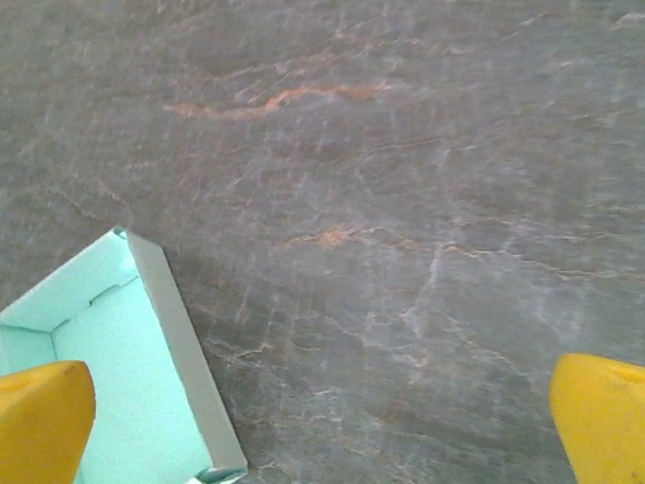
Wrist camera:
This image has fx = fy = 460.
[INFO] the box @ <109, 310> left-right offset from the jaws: 140 millimetres to the left
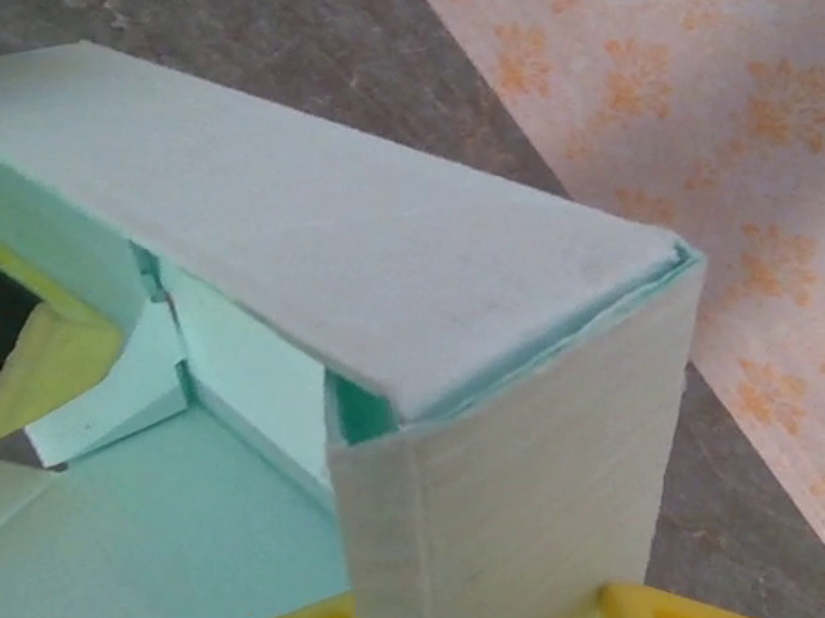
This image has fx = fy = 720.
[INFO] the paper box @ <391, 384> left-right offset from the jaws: 9 millimetres to the left
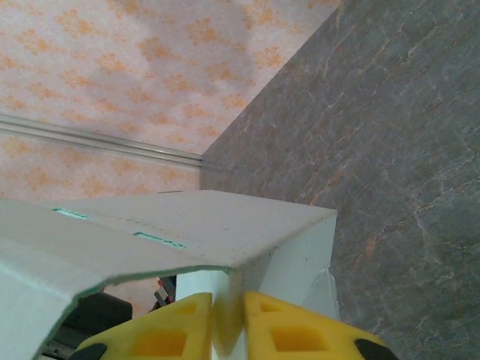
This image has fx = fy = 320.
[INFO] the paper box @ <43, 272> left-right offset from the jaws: 31 millimetres to the left
